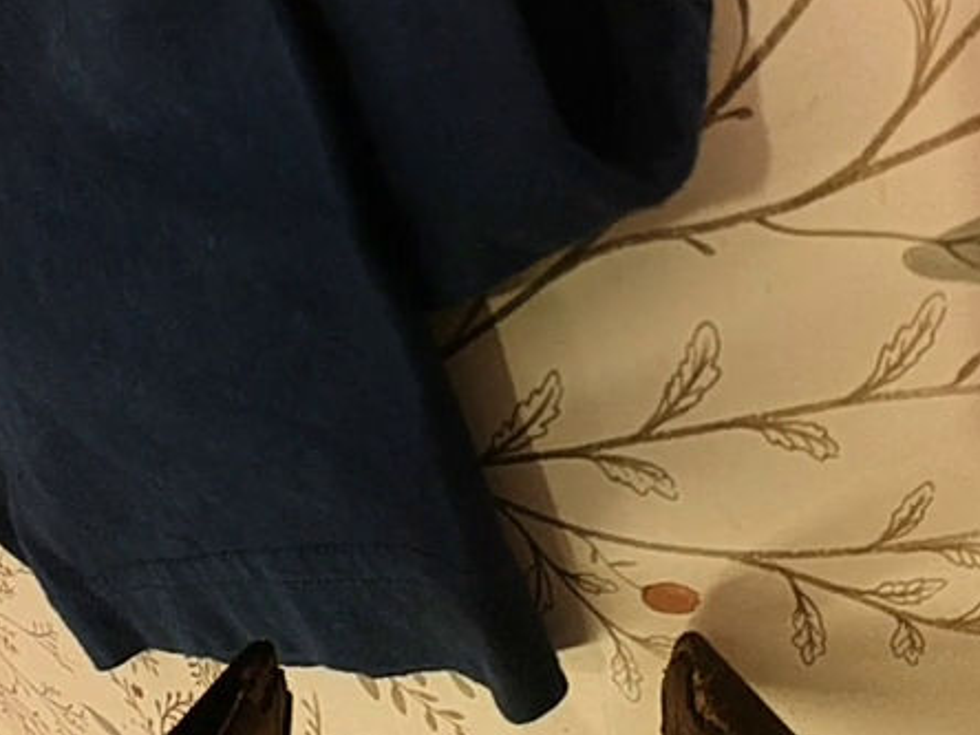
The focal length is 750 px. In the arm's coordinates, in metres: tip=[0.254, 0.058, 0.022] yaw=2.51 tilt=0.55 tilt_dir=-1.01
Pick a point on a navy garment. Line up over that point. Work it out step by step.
Navy garment: pixel (190, 73)
Going straight down, the gripper lands at: (499, 643)
Offset right in the picture ≈ -0.045 m
Offset up in the picture ≈ 0.080 m
Picture right, in the arm's axes = (cos(yaw), sin(yaw)) = (cos(2.51), sin(2.51)) = (-0.807, 0.590)
Picture up, in the arm's axes = (-sin(yaw), cos(yaw)) = (-0.590, -0.807)
Move = offset right × picture right + offset up × picture up = -0.045 × (-0.807, 0.590) + 0.080 × (-0.590, -0.807) = (-0.011, -0.091) m
New position = tip + move = (0.254, 0.058) + (-0.011, -0.091) = (0.243, -0.033) m
Distance to move = √((-0.011)² + (-0.091)²) = 0.092 m
Lined up before the move (within 0.02 m)? 0.092 ≥ 0.02, so no
